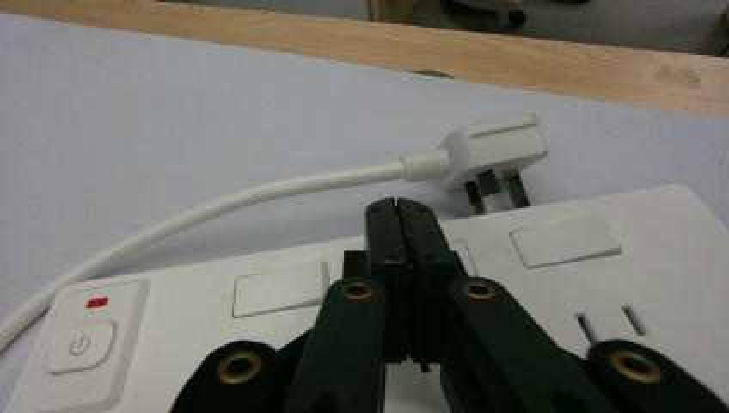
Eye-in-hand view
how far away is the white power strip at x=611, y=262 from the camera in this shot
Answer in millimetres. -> 108 mm.
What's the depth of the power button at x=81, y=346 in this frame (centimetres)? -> 10.6 cm.
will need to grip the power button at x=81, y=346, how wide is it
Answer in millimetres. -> 18 mm.
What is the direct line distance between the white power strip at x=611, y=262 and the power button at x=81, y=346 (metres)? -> 0.155 m.
